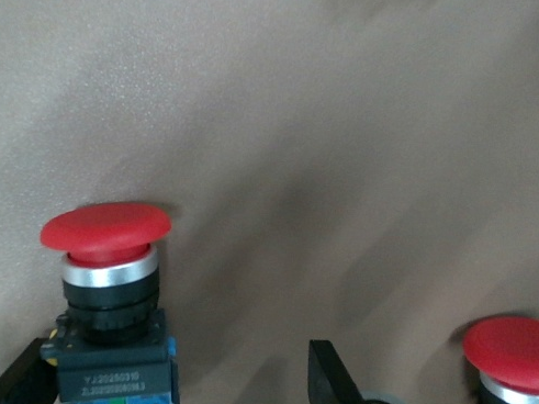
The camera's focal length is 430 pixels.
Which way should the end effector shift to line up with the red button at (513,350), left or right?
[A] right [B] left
[A] right

